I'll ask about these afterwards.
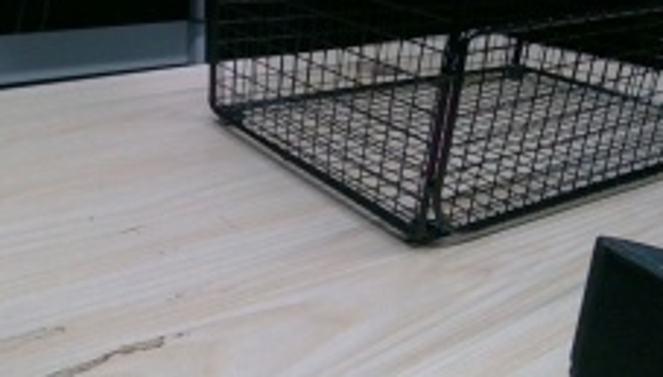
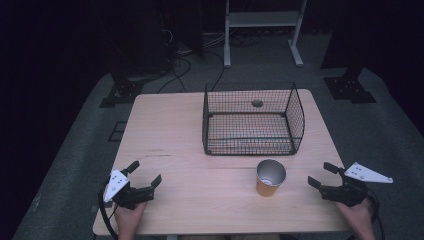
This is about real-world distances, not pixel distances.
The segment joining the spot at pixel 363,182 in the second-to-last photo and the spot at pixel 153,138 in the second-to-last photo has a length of 0.140 m.
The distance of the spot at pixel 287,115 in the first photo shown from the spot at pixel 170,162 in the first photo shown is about 0.113 m.
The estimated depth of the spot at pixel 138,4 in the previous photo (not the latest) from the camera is 2.015 m.
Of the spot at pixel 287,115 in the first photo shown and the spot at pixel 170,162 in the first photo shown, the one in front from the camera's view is the spot at pixel 170,162 in the first photo shown.
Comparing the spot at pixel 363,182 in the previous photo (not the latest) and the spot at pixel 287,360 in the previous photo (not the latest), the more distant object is the spot at pixel 363,182 in the previous photo (not the latest).
